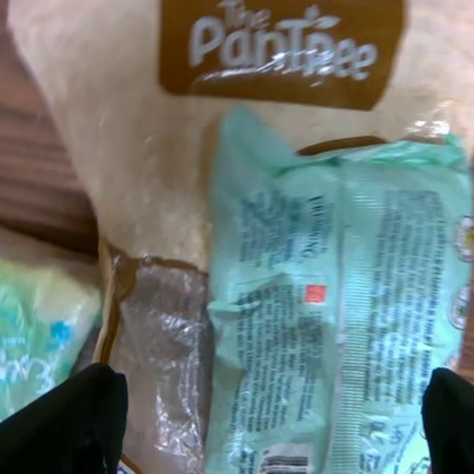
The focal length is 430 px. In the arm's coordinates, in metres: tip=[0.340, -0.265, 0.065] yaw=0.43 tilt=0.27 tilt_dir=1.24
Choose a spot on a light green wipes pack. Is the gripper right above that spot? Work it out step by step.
Light green wipes pack: at (341, 244)
Going straight down, the gripper lands at: (253, 351)
Error right in the image ≈ 0.025 m
Error up in the image ≈ 0.027 m
Image right, in the arm's axes = (cos(yaw), sin(yaw)) = (cos(0.43), sin(0.43)) = (0.909, 0.417)
Image up, in the arm's axes = (-sin(yaw), cos(yaw)) = (-0.417, 0.909)
Move = error right · image right + error up · image up = 0.025 · (0.909, 0.417) + 0.027 · (-0.417, 0.909) = (0.011, 0.035) m
Target = tip + move = (0.340, -0.265) + (0.011, 0.035) = (0.351, -0.230) m
Length of the move = √(0.011² + 0.035²) = 0.037 m
Lined up (within 0.02 m)? 0.037 ≥ 0.02, so no
